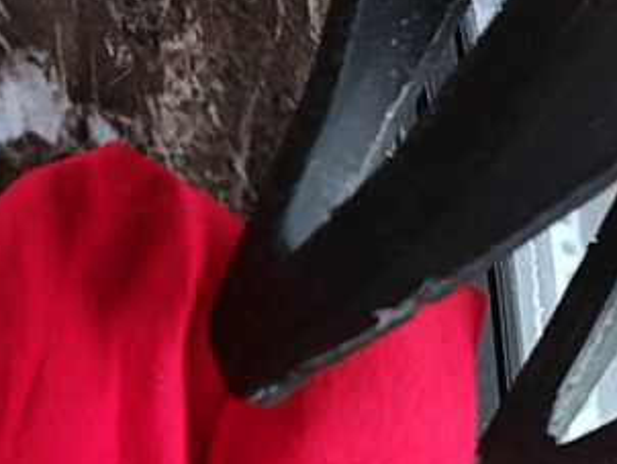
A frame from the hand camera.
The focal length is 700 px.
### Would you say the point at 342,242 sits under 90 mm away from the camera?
Yes.

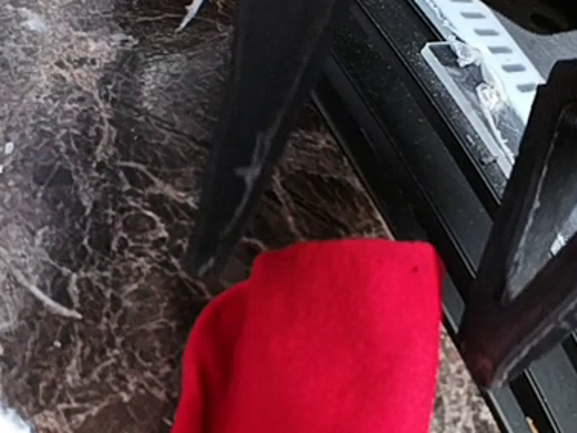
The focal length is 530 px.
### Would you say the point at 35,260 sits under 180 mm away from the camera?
Yes.

